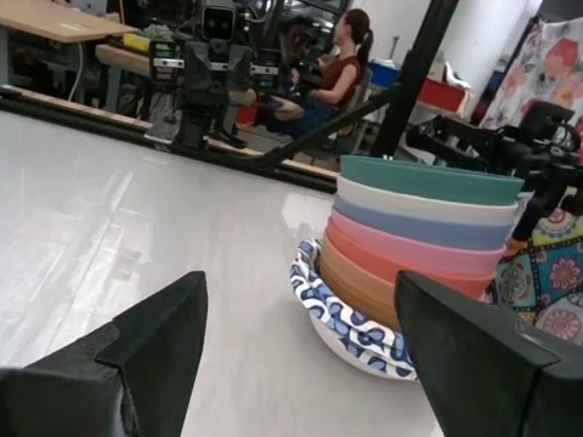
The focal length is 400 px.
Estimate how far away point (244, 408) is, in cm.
28.7
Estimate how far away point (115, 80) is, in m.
2.411
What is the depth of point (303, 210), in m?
0.700
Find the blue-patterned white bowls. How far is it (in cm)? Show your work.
Location: (340, 330)
Endpoints: (294, 259), (399, 380)
Span in pixels = √((399 − 294)² + (380 − 259)²) = 160 px
Real span ≈ 13.8 cm
Depth = focal length × real span / span in pixels = 400 × 13.8 / 160 = 34.5 cm
